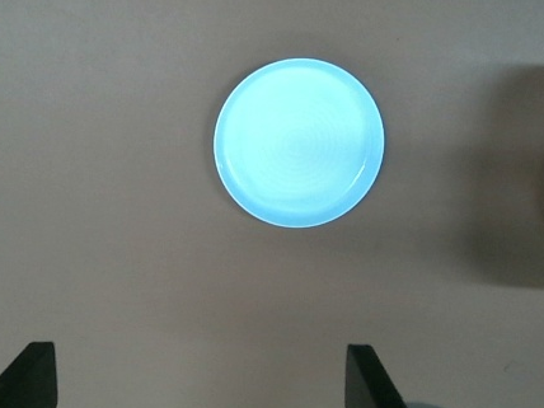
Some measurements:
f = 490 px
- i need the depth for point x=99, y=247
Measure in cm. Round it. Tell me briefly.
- The camera is 57 centimeters from point x=99, y=247.
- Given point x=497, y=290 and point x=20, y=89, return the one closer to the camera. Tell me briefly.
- Point x=20, y=89 sits closer.
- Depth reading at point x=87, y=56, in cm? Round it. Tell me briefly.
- 52 centimeters or so.
